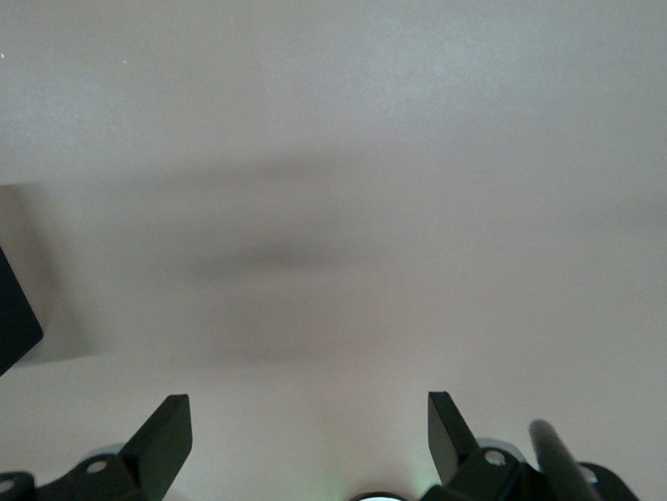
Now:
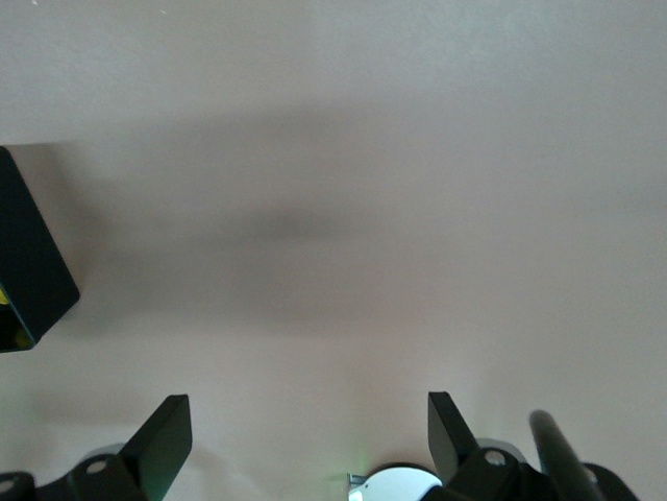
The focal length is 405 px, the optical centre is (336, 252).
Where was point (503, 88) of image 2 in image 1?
[439, 120]
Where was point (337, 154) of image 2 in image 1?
[291, 186]
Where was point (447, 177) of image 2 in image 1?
[396, 204]
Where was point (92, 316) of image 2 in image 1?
[56, 356]
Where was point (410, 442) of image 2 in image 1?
[384, 470]
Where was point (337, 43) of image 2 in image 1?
[285, 85]
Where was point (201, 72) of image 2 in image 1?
[161, 114]
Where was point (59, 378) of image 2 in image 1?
[20, 424]
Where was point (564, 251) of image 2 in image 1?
[511, 268]
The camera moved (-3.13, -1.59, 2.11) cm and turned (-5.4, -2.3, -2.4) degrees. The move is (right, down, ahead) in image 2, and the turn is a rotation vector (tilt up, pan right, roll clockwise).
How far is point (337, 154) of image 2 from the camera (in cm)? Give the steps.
Same point in image 1: (291, 186)
Lens distortion: small
Corrected for the turn = (291, 186) rotated by (5.4, 2.3, 2.4) degrees = (310, 145)
Parallax in x = 310 − 337 = -27 px
Pixels from centre = 310 − 336 = -26 px
Depth = (focal length × move right − pixels from centre × move ahead) ÷ parallax = (405 × (-3.13) − (-26) × 2.11) ÷ (-27) = (-1267.65 − (-54.86)) ÷ (-27) = -1212.79 ÷ (-27) = 44.9 cm
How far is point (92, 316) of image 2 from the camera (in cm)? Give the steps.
Same point in image 1: (56, 356)
Lens distortion: small
Corrected for the turn = (56, 356) rotated by (5.4, 2.3, 2.4) degrees = (81, 303)
Parallax in y = 303 − 316 = -13 px
Pixels from centre = 303 − 252 = 51 px
Depth = (focal length × move down − pixels from centre × move ahead) ÷ parallax = (405 × (-1.59) − 51 × 2.11) ÷ (-13) = (-643.95 − 107.61) ÷ (-13) = -751.56 ÷ (-13) = 57.8 cm
